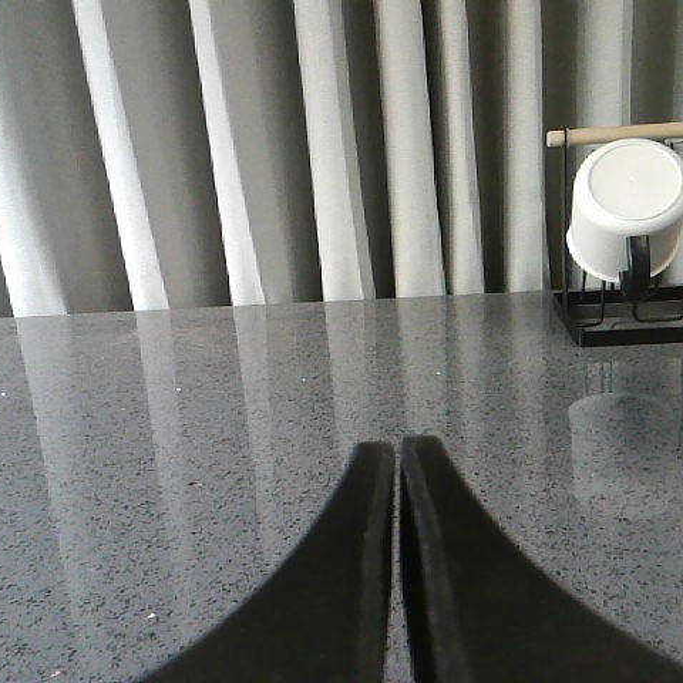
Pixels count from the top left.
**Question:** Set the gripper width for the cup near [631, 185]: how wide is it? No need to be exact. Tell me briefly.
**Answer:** Somewhere near 85 mm.

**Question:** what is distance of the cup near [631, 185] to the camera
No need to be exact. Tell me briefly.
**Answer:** Somewhere near 542 mm.

